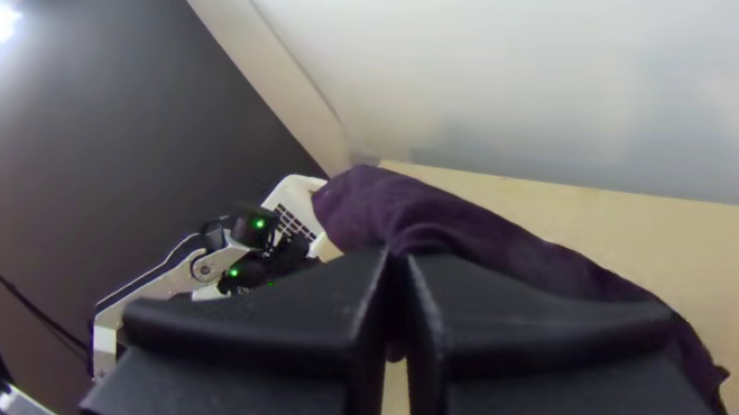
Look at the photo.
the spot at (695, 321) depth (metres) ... 0.4
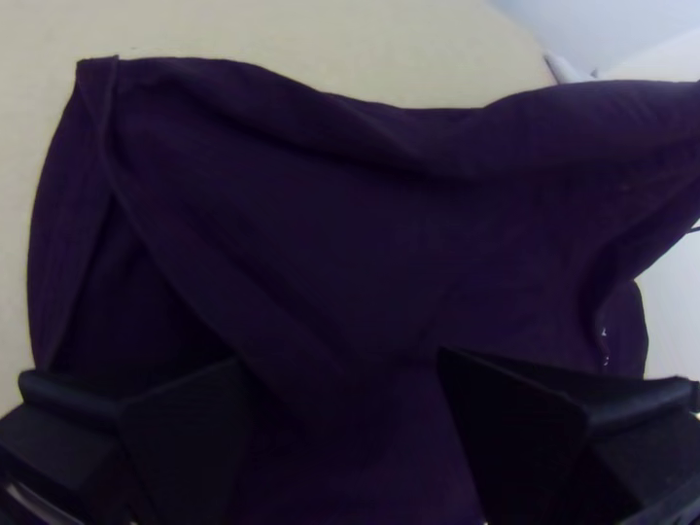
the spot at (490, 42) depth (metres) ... 0.3
